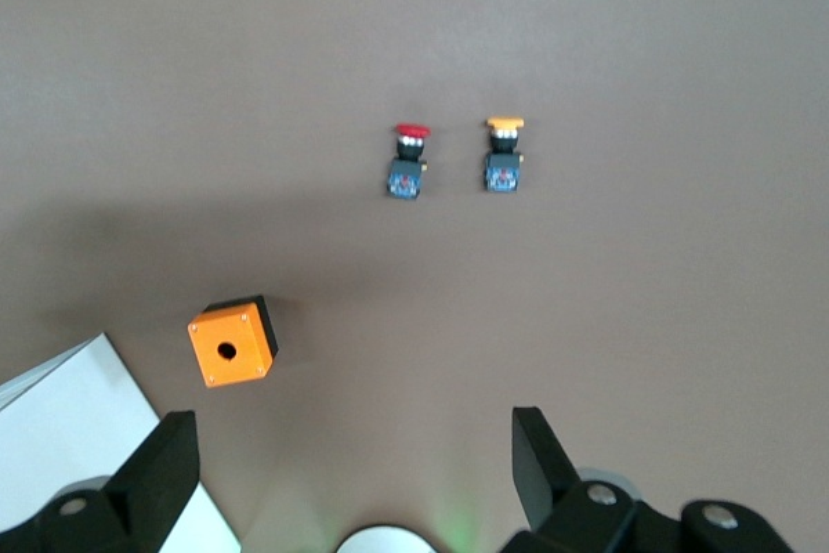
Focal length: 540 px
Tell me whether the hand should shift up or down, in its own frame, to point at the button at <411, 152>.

Up

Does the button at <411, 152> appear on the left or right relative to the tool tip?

Right

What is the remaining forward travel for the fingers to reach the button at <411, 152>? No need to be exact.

Around 43 cm

